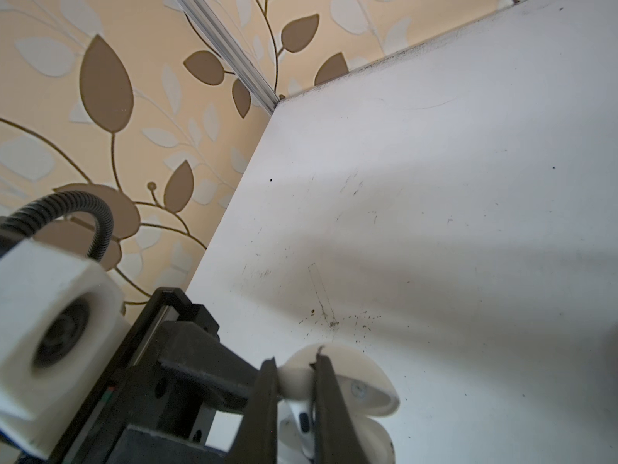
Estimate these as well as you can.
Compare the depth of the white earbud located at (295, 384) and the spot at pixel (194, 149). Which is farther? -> The spot at pixel (194, 149).
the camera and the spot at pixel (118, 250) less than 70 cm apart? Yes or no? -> Yes.
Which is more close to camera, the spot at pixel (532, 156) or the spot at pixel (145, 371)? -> The spot at pixel (145, 371).
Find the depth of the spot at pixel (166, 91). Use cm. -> 52.0 cm.
